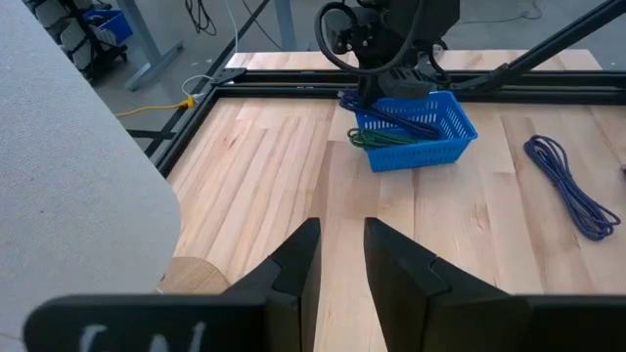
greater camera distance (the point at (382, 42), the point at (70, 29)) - the point at (70, 29)
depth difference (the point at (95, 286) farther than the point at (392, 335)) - 86mm
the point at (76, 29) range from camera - 2431mm
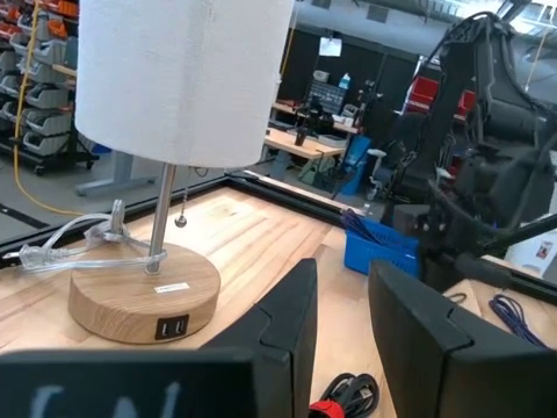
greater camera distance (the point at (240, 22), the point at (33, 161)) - the point at (33, 161)
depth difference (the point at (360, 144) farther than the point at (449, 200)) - 3978mm
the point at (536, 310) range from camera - 619mm
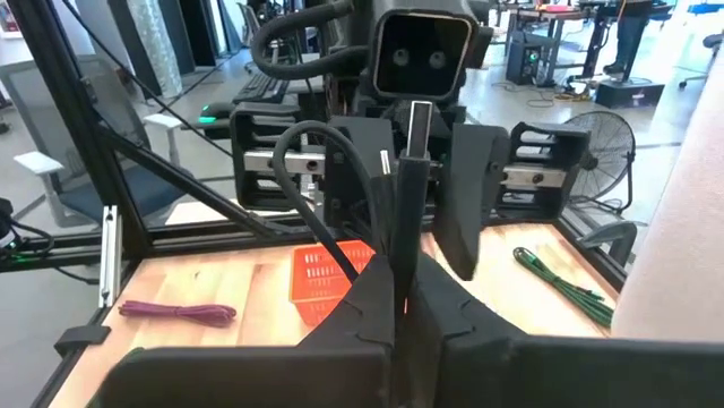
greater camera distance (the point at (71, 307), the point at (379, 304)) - the point at (71, 307)
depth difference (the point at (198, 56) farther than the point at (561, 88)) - 732mm
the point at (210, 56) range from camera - 5131mm
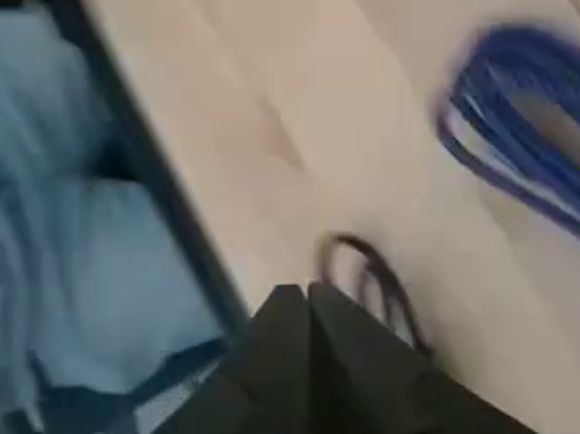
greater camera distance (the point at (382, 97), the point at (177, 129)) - the point at (177, 129)
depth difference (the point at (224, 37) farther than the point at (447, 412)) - 165mm
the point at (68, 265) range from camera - 590mm
